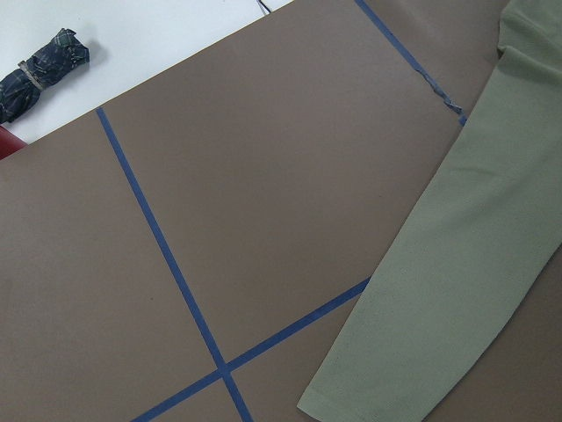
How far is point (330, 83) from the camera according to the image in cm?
55.0

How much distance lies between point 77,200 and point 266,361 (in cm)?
32.2

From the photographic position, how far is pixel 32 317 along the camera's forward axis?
1.623ft

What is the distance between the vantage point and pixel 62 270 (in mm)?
509

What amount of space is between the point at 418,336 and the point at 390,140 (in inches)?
9.33

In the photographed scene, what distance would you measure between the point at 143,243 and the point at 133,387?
166 millimetres

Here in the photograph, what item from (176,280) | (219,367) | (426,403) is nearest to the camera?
(426,403)

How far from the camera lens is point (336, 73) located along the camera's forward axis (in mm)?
554

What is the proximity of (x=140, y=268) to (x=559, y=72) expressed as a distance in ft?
1.902

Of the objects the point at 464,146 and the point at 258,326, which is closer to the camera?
the point at 258,326

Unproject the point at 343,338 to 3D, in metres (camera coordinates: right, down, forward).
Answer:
(0.068, 0.137, 0.448)

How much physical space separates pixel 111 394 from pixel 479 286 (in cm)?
42.6

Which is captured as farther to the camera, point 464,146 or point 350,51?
point 350,51

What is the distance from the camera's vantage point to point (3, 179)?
560 mm

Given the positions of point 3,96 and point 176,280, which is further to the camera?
point 3,96

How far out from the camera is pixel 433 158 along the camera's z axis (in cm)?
50.2

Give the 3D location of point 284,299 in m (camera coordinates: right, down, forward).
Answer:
(0.003, 0.099, 0.469)

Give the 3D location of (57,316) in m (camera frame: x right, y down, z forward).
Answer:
(-0.270, 0.124, 0.491)

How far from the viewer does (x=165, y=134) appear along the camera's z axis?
1.818 feet

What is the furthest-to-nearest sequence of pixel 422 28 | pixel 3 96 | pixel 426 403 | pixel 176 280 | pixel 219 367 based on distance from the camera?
pixel 3 96, pixel 422 28, pixel 176 280, pixel 219 367, pixel 426 403

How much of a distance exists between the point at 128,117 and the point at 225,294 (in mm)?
286

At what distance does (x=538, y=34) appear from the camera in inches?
20.90

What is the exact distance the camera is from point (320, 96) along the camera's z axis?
54.6 cm
